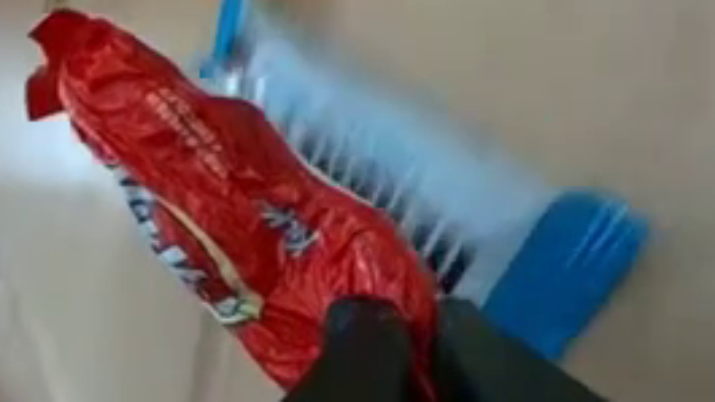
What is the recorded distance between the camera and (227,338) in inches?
6.41

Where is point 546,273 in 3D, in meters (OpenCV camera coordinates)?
(0.027, 0.010, 0.127)

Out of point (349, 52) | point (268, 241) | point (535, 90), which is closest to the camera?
point (268, 241)

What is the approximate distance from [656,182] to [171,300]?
0.309 ft

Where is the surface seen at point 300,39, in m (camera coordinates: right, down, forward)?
(-0.011, -0.031, 0.167)

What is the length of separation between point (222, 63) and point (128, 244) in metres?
0.04

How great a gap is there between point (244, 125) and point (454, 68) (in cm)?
4.2

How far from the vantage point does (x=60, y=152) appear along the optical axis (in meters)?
0.20

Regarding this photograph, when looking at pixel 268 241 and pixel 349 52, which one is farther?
pixel 349 52

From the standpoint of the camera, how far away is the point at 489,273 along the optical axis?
0.435 ft

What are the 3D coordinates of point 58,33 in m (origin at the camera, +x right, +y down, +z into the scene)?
(-0.045, -0.025, 0.128)

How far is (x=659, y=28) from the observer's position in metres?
0.13

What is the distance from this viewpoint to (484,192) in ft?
0.45

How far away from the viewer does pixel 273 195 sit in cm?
11.8

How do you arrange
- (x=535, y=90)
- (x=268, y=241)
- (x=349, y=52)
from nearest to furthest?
(x=268, y=241), (x=535, y=90), (x=349, y=52)

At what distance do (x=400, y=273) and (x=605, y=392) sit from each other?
0.128ft

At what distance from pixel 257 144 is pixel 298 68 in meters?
0.04

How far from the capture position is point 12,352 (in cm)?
19.3

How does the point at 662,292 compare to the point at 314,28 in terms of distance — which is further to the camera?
the point at 314,28

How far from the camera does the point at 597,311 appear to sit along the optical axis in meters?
0.13

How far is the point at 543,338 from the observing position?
12.7cm

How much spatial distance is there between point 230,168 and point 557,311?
5.1 cm

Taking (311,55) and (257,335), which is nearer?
(257,335)
